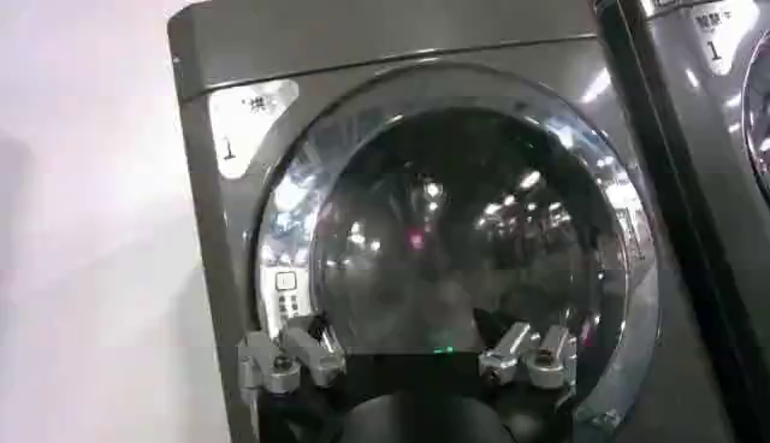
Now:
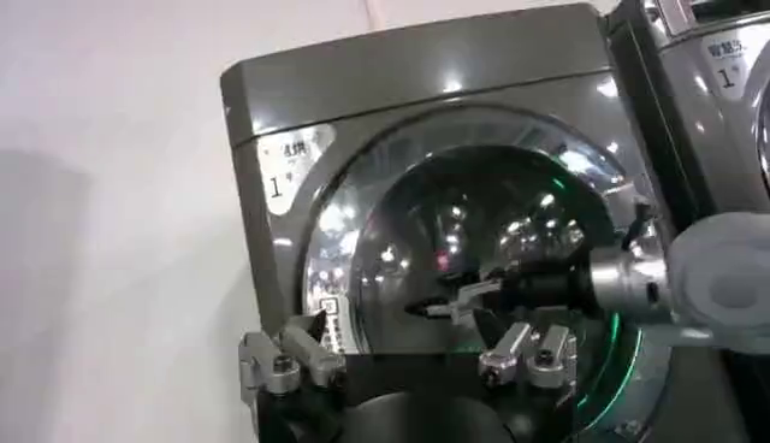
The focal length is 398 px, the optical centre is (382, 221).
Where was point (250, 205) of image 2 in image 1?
[199, 167]
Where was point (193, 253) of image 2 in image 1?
[150, 235]
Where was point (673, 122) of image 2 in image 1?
[659, 97]
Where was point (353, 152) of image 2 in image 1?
[318, 111]
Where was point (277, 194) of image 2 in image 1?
[230, 155]
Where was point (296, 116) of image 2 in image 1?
[254, 69]
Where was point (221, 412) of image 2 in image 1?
[179, 405]
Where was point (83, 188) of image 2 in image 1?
[25, 161]
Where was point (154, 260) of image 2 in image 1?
[106, 242]
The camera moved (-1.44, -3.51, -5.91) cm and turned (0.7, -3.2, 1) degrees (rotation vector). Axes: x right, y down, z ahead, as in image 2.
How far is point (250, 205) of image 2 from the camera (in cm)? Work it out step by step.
Match in image 1: (199, 167)
Lens distortion: small
Without the rotation = (199, 167) rotated by (-0.7, 3.2, -1) degrees = (225, 176)
Disparity in y = 176 - 205 = -29 px
Pixels from centre = 176 - 221 = -45 px
Depth = (focal length · move down - pixels from centre · move ahead) / disparity = (398 · (-3.51) - (-45) · (-5.91)) / (-29) = (-1396.98 - 265.95) / (-29) = -1662.93 / (-29) = 57.3 cm
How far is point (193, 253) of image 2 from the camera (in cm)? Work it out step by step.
Match in image 1: (150, 235)
Lens distortion: small
Without the rotation = (150, 235) rotated by (-0.7, 3.2, -1) degrees = (179, 243)
Disparity in x = 179 - 193 = -14 px
Pixels from centre = 179 - 382 = -203 px
Depth = (focal length · move right - pixels from centre · move ahead) / disparity = (398 · (-1.44) - (-203) · (-5.91)) / (-14) = (-573.12 - 1199.73) / (-14) = -1772.85 / (-14) = 126.6 cm
